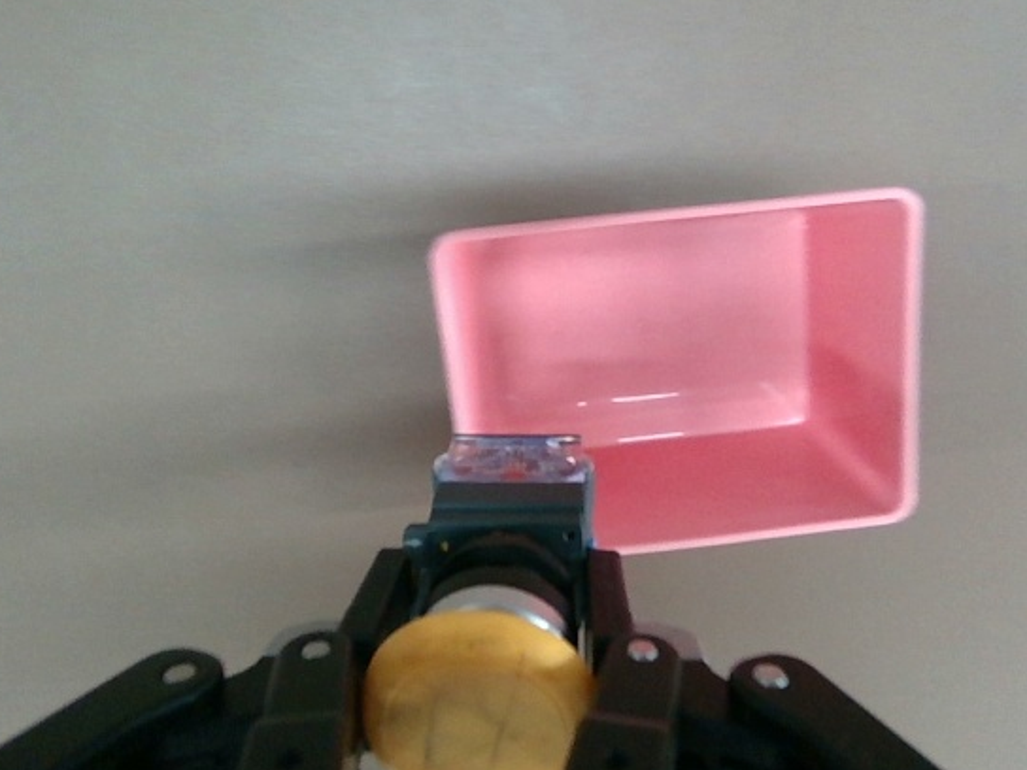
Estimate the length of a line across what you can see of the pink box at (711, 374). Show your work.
Actual size ≈ 14.5 cm
Opposite edges: (449, 400), (917, 355)
Apparent size = √((917 - 449)² + (400 - 355)²) = 470 px
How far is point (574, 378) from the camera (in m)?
0.294
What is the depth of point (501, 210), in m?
0.280
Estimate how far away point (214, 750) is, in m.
0.104
